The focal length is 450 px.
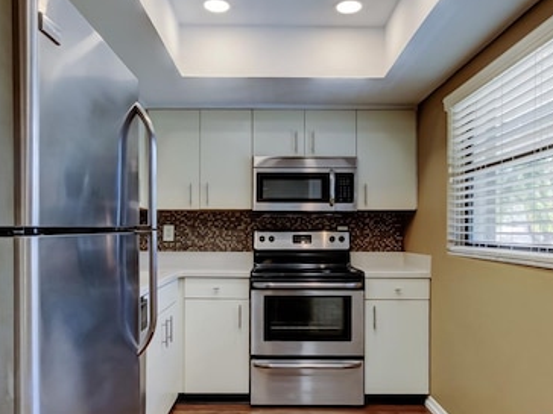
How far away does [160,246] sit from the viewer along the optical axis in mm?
3500

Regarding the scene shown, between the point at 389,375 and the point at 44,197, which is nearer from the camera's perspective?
the point at 44,197

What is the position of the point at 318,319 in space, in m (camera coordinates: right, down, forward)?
(0.28, 0.75, 2.94)

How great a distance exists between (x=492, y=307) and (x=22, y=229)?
78.0 inches

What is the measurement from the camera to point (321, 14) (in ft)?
8.20

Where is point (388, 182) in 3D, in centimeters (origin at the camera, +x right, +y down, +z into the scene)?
(83, -17, 329)

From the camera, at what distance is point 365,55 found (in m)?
2.66

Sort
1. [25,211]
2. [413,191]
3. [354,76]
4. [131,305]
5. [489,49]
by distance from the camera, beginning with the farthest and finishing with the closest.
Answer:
[413,191] → [354,76] → [489,49] → [131,305] → [25,211]

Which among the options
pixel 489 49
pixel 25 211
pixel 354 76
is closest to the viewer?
pixel 25 211

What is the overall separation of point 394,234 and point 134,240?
2523 millimetres

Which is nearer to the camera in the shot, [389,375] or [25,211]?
[25,211]

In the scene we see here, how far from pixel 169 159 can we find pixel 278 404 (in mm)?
1865

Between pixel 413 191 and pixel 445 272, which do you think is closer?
pixel 445 272

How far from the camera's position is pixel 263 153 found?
3.29 meters

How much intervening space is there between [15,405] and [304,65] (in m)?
2.27

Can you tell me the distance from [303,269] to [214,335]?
2.65 feet

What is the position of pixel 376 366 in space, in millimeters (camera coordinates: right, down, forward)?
(660, 1057, 2916)

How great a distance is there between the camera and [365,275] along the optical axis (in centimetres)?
293

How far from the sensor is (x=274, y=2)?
2370 millimetres

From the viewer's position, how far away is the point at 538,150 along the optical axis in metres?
1.77

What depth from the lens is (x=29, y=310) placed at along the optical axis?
2.77 ft

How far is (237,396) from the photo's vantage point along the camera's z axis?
300 cm

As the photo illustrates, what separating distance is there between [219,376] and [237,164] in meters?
1.48
